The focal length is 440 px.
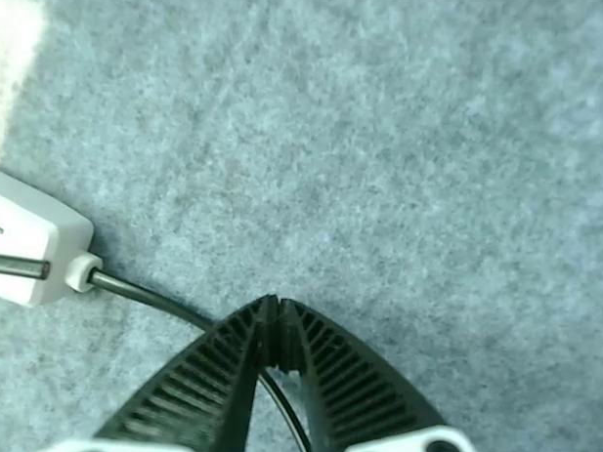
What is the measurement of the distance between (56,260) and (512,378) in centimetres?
13.4

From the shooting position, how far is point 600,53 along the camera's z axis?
107mm

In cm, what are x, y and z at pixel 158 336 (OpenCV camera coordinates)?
(-4.6, 3.6, 14.5)

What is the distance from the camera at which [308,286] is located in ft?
0.427

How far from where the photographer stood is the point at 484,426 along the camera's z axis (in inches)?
4.76

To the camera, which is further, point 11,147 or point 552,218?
point 11,147

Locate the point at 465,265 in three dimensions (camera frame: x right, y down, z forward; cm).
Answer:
(4.5, 1.1, 11.9)

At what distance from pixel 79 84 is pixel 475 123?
12.1cm

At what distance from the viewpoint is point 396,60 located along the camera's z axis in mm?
119

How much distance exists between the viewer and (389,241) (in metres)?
0.123

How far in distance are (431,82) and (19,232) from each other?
0.408 feet

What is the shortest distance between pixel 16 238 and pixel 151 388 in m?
0.073

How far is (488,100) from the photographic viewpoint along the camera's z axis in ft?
0.374

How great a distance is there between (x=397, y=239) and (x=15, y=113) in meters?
0.132

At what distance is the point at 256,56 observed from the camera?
0.420ft

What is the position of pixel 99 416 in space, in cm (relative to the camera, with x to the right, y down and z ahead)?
(-6.9, 6.5, 15.3)

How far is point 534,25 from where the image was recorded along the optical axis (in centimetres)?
11.0

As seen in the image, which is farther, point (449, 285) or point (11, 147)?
point (11, 147)

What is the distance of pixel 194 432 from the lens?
0.080m

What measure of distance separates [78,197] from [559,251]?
5.70 inches

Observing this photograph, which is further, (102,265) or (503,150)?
(102,265)
